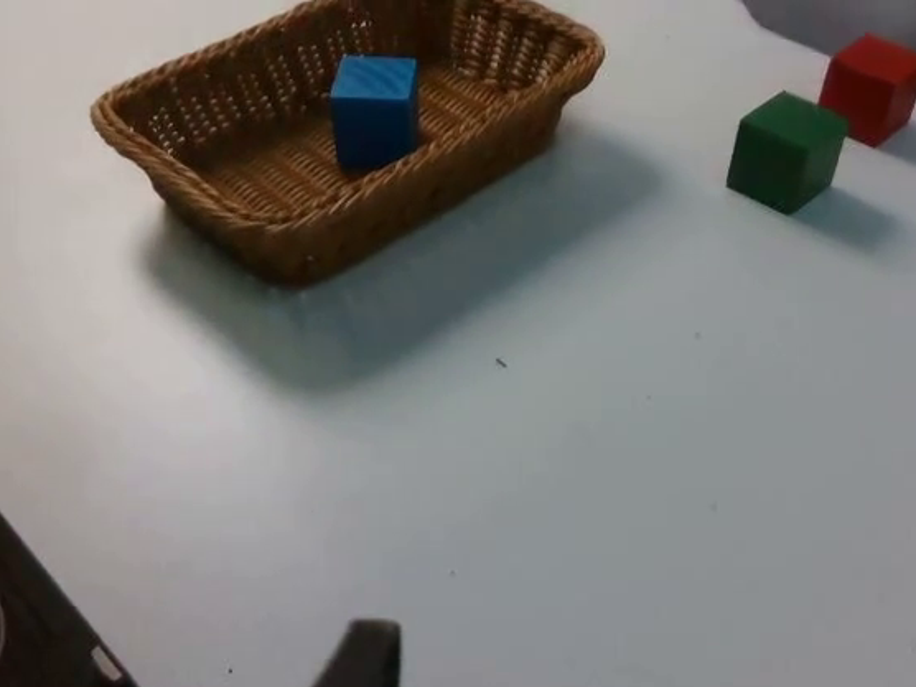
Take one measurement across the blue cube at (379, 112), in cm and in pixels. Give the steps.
Real size ≈ 5.3 cm
Endpoints: (331, 112), (417, 112)
Size in pixels = 417 - 331 = 86 px
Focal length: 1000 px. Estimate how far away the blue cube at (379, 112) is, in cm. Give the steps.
Depth = focal length · real size / size in pixels = 1000 · 5.3 / 86 = 61.6 cm
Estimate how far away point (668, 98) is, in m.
0.74
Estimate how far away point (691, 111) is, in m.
0.73
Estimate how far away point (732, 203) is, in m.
0.65
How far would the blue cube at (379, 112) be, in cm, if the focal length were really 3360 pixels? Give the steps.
Depth = focal length · real size / size in pixels = 3360 · 5.3 / 86 = 207.1 cm
